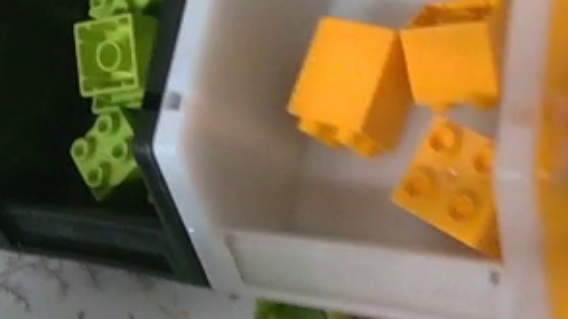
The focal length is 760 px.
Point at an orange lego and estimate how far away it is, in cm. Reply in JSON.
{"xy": [350, 99], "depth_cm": 26.6}
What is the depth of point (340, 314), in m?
0.261
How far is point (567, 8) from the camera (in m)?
0.192
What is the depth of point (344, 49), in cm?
27.2
